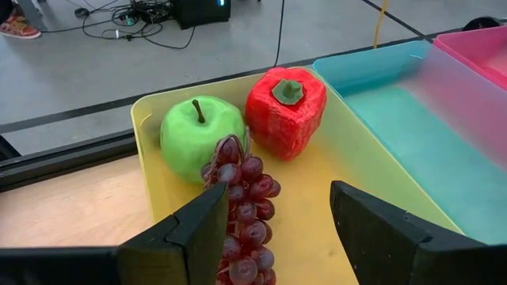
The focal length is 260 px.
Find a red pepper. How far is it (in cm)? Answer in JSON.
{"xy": [286, 101], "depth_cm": 22.5}
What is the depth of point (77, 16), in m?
2.101
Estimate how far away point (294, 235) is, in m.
0.222
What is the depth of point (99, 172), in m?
0.249
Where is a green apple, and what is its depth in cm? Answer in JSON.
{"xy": [203, 119], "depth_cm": 20.3}
